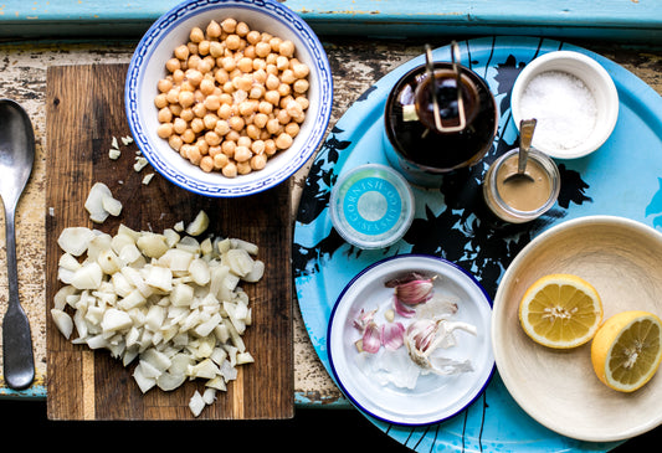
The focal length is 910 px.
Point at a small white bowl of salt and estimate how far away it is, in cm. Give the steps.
Location: (566, 103)
Opposite edges: (533, 60), (599, 147)
Span in the image = sqrt((599 - 533)**2 + (147 - 60)**2) = 109 px
True span ~ 8.5 cm
Distance from the camera = focal length * true span / span in the image = 910 * 8.5 / 109 = 71.0 cm
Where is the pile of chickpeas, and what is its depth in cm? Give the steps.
Location: (232, 98)
Opposite edges: (180, 154), (286, 40)
Span in the image = sqrt((286 - 180)**2 + (154 - 40)**2) = 156 px
True span ~ 11.7 cm
Distance from the camera = focal length * true span / span in the image = 910 * 11.7 / 156 = 68.2 cm
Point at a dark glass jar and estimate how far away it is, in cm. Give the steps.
Location: (444, 132)
Opposite edges: (401, 171), (475, 73)
Span in the image = sqrt((475 - 401)**2 + (171 - 73)**2) = 123 px
True span ~ 8.5 cm
Distance from the camera = focal length * true span / span in the image = 910 * 8.5 / 123 = 62.9 cm
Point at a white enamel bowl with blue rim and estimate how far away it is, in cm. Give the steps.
Location: (427, 386)
Opposite edges: (400, 255), (422, 425)
Span in the image = sqrt((422 - 400)**2 + (425 - 255)**2) = 171 px
True span ~ 13.4 cm
Distance from the camera = focal length * true span / span in the image = 910 * 13.4 / 171 = 71.3 cm
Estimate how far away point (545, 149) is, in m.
0.696
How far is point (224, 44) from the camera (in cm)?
68.5
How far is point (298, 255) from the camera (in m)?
0.720
